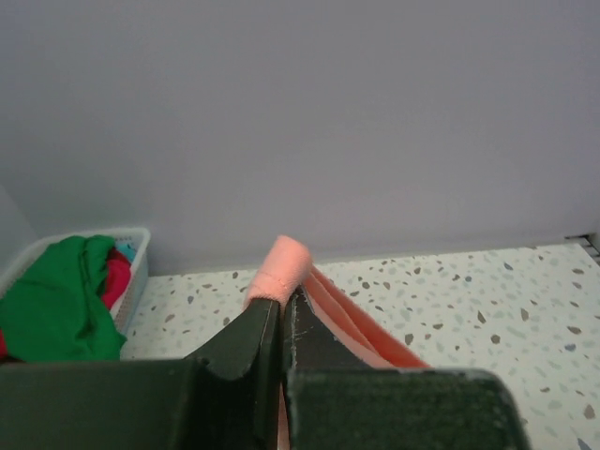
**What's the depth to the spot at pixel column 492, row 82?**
58.0 centimeters

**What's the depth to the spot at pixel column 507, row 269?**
71.4 centimeters

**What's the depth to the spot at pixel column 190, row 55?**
55.6 centimeters

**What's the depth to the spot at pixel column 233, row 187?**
69.9 centimeters

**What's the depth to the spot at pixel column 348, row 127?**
62.6 centimeters

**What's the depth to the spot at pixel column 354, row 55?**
55.7 centimeters

